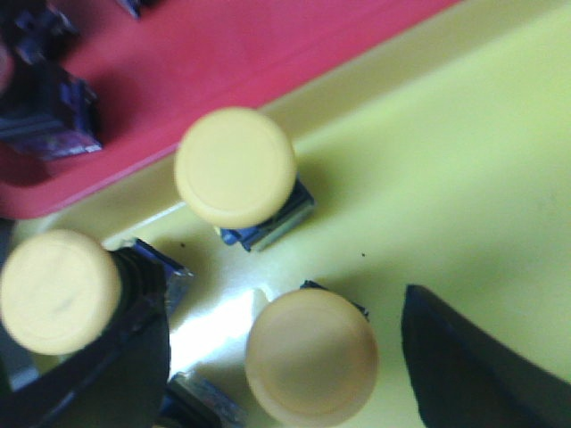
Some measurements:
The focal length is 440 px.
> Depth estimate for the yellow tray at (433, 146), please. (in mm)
I'd say 210 millimeters.
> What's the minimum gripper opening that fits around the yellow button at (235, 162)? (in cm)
It measures about 4 centimeters.
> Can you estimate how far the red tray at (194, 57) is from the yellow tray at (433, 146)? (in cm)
Close to 13 centimeters.
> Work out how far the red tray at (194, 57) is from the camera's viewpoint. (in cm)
Close to 23 centimeters.
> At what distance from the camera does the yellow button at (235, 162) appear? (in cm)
Close to 14 centimeters.
